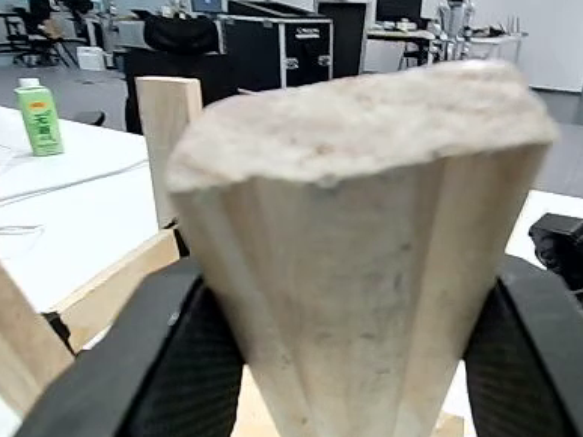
**Question:** Need the closer of the point at 217,321 and the point at 35,101 to the camera.
**Answer:** Measured from the camera, the closer of the point at 217,321 and the point at 35,101 is the point at 217,321.

**Question:** what is distance of the held leg at pixel 360,267 to the camera
**Answer:** The held leg at pixel 360,267 is at a depth of 6.3 centimetres.

**Question:** Estimate the distance that separates the point at 217,321 and the held leg at pixel 360,267.
**Answer:** The distance from the point at 217,321 to the held leg at pixel 360,267 is 2.8 centimetres.

**Question:** Depth reading at the point at 490,107?
**Answer:** The scene depth at the point at 490,107 is 5.6 centimetres.

